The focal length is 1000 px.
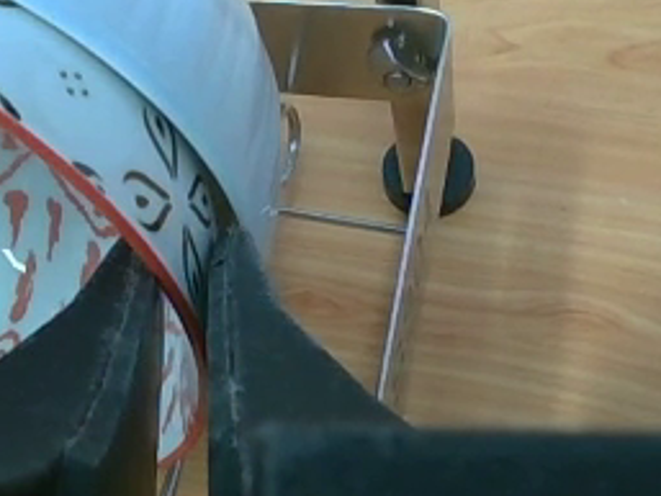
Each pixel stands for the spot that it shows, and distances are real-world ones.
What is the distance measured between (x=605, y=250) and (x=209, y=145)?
14.4cm

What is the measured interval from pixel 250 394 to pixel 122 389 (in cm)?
1.1

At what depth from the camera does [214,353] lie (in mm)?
98

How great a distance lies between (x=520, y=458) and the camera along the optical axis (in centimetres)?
3.5

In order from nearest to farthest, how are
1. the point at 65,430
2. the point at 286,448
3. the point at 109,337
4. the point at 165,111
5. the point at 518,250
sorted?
the point at 286,448, the point at 65,430, the point at 109,337, the point at 165,111, the point at 518,250

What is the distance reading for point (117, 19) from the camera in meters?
0.126

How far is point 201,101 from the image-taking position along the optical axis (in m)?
0.134

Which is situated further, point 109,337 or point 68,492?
point 109,337

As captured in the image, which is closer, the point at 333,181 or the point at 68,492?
the point at 68,492

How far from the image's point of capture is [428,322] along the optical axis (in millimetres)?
247

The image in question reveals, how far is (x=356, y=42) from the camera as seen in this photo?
206mm

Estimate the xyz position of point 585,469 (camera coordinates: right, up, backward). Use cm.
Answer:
(0.8, -0.7, -3.5)

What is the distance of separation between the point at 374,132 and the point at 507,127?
36mm

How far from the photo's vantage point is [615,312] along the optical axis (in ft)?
0.800

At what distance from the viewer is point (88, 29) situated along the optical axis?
122 mm

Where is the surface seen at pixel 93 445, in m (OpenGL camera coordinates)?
(-0.017, -0.014, -0.073)

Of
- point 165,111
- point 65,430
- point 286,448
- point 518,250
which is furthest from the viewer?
point 518,250

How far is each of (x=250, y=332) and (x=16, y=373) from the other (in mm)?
24

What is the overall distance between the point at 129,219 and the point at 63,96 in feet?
0.055

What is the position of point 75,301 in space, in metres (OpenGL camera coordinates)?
(-0.028, -0.006, -0.111)

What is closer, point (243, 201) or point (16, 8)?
point (16, 8)

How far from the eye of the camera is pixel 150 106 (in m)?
0.126
